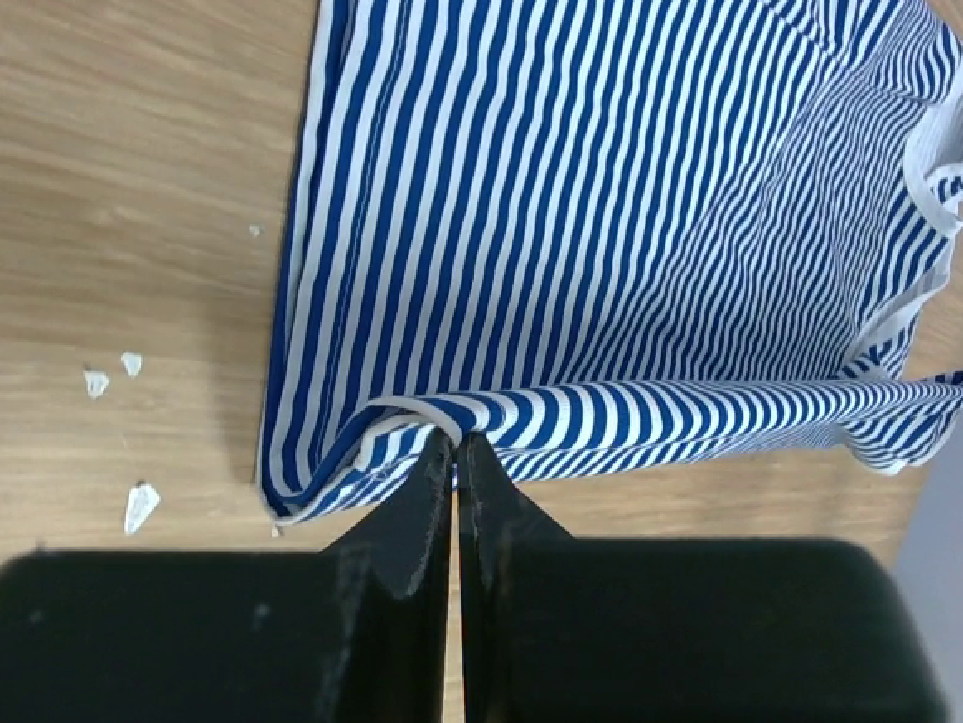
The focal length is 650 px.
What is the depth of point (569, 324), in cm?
27.9
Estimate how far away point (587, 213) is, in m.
0.267
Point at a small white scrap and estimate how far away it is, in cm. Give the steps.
Position in the image: (143, 501)
Opposite edges: (124, 522), (152, 487)
Apparent span = sqrt((152 - 124)**2 + (522 - 487)**2) = 45 px
True span ~ 1.3 cm
Distance from the camera = focal length * true span / apparent span = 650 * 1.3 / 45 = 18.8 cm
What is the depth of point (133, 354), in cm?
18.2
